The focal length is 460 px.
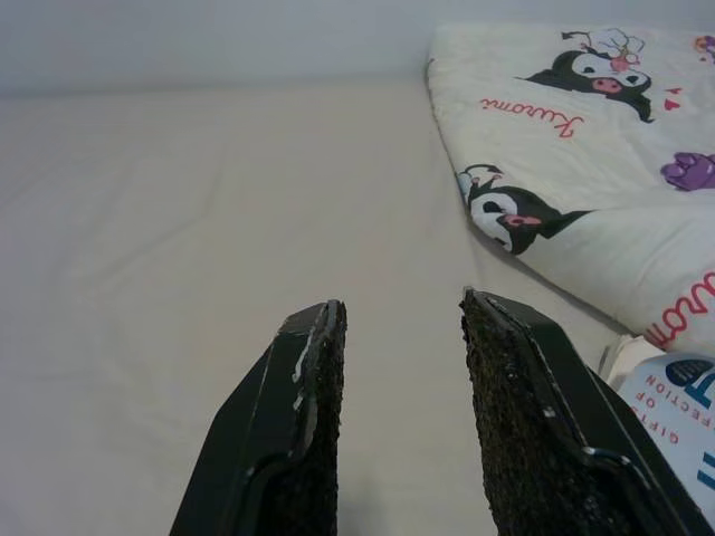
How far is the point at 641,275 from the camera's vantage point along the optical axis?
40.4 cm

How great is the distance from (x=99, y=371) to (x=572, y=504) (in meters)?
0.460

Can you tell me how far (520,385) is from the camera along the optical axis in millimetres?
72

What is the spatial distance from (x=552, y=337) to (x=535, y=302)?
0.420m

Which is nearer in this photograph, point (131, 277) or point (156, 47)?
point (131, 277)

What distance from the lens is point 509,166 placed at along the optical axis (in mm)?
569

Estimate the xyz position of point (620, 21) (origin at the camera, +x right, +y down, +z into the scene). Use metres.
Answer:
(0.463, -0.437, 0.799)

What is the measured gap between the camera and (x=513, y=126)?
632 millimetres

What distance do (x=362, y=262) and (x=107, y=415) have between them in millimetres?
284

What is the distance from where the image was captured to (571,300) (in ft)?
1.524

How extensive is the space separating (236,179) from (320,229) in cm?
17.0

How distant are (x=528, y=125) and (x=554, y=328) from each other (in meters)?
0.629

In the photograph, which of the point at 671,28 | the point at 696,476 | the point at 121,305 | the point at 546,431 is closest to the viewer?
the point at 546,431

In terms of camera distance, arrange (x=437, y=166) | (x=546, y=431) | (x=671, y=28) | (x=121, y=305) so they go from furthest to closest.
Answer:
(x=671, y=28) → (x=437, y=166) → (x=121, y=305) → (x=546, y=431)

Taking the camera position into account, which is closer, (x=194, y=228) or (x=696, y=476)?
(x=696, y=476)

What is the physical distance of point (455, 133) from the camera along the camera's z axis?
64.6 cm

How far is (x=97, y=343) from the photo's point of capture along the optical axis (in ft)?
1.471

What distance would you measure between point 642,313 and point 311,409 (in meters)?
0.430

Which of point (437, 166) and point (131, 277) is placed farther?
point (437, 166)

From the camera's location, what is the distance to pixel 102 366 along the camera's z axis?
43.0 centimetres

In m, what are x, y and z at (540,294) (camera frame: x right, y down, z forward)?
(0.188, 0.027, 0.472)

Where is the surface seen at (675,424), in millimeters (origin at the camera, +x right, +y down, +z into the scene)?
(243, 120, 348)

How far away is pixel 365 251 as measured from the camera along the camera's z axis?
522 millimetres
